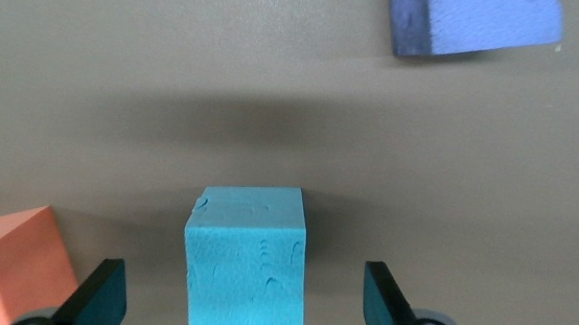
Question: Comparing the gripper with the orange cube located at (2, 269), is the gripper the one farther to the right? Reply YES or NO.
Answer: YES

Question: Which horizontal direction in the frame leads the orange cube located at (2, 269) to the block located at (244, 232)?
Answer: right

